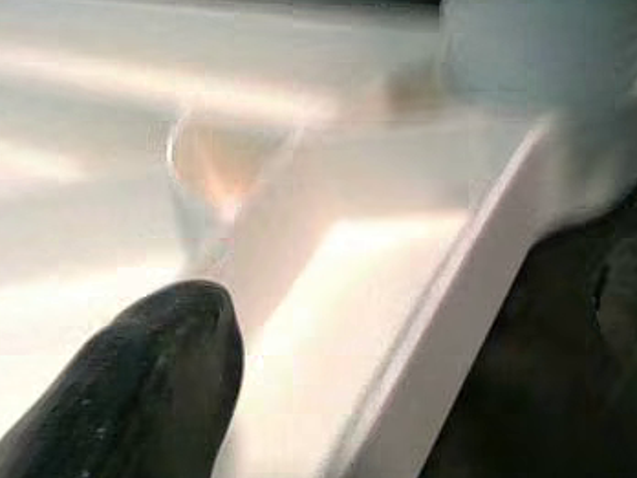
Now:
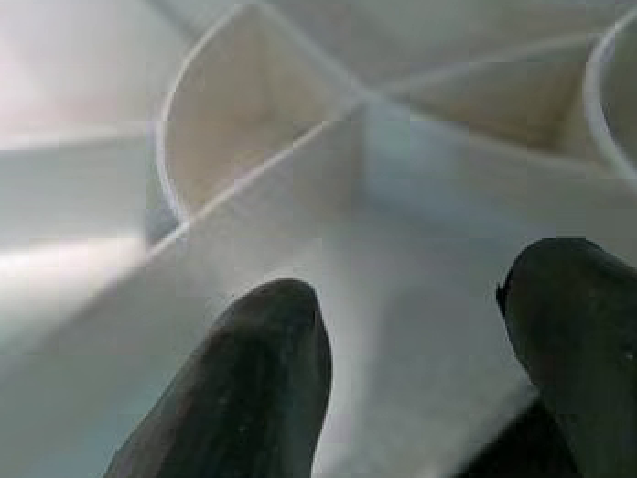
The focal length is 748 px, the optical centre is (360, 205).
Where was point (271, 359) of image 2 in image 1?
on the gripper
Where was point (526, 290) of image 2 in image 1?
on the gripper
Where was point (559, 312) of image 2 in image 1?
on the gripper
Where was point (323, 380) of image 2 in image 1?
on the gripper
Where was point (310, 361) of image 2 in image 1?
on the gripper
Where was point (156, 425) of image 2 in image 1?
on the gripper
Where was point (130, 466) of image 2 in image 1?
on the gripper
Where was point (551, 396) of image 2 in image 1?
on the gripper
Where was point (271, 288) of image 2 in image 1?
on the gripper
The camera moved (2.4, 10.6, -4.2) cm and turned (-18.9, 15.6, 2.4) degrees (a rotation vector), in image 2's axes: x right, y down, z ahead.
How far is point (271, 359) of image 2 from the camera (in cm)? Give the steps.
Match in image 1: it moves with the camera, so can't triangulate
Depth ≈ 7.4 cm
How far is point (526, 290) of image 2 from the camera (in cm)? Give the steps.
Match in image 1: it moves with the camera, so can't triangulate
Depth ≈ 9.2 cm
